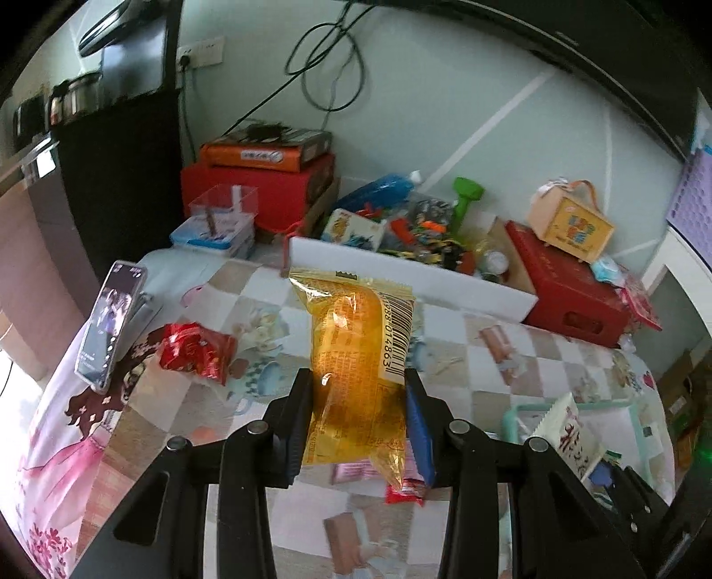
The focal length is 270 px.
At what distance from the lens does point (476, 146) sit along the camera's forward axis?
0.502m

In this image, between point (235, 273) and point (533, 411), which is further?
point (235, 273)

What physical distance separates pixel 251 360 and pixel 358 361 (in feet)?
0.702

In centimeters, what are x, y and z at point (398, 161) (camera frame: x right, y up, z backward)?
(10.3, 33.7, -57.3)

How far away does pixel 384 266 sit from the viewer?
1.296ft

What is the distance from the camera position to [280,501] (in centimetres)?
18.7

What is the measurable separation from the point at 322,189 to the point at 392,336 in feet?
1.721

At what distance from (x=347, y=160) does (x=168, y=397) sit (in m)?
0.601

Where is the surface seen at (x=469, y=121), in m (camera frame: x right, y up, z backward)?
(0.253, 0.410, -0.467)

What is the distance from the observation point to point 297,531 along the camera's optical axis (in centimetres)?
17.0

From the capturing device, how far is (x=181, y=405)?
0.750 ft

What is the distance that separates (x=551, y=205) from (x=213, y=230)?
695 mm

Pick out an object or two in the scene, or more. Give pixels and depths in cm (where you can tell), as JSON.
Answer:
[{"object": "yellow transparent plastic snack bag", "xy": [356, 370]}, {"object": "red foil packet", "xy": [196, 352], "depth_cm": 24.0}, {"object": "checkered tablecloth", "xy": [450, 343], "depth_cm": 33.9}]

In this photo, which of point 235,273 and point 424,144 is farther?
point 424,144

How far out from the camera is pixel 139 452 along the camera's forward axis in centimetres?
17.3

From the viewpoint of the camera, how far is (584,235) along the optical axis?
0.471m

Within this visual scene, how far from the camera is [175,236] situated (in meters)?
0.423

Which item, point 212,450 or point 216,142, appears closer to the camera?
point 212,450
